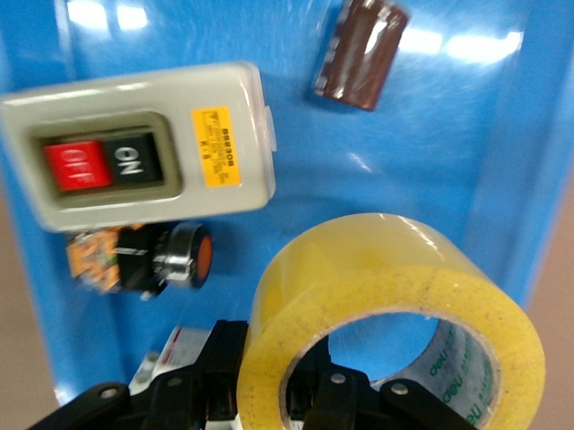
### From the camera, how far is the tape near [395, 332]? Answer in centimeters. Roughly is fine.
23

